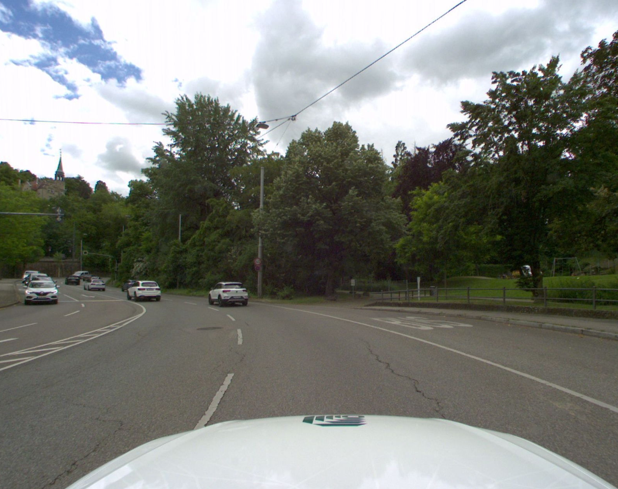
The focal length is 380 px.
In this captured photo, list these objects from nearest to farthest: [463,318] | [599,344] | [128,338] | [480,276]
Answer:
[599,344] < [128,338] < [463,318] < [480,276]

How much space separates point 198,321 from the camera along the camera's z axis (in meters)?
15.1

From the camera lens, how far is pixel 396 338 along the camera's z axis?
9.08 m

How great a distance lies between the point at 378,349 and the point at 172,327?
8.47 meters

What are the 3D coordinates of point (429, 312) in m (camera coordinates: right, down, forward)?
(5.11, 2.84, 15.49)

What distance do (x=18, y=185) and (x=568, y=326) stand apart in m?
37.0

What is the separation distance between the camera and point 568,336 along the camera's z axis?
27.5ft

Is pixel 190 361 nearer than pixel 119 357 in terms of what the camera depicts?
Yes

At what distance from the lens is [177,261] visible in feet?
144

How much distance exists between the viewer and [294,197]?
28.8m

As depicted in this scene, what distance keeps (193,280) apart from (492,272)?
1672 inches

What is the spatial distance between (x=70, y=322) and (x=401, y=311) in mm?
14398

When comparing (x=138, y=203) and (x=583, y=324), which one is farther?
(x=138, y=203)

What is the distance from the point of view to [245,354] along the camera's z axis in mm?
7751

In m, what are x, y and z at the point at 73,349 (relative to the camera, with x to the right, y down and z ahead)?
(-5.72, 2.55, 9.35)

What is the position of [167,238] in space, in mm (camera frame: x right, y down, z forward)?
(-18619, -634, 51114)

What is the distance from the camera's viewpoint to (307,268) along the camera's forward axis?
3419 centimetres

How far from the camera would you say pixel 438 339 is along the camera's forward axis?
8.74 metres

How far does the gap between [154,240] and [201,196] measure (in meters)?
10.3

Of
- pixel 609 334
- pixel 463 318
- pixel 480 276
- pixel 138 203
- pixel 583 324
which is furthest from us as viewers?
pixel 138 203

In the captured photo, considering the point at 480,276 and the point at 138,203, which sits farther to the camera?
the point at 138,203

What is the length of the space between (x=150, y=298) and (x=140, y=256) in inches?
1414

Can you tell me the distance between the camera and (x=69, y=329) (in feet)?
45.3
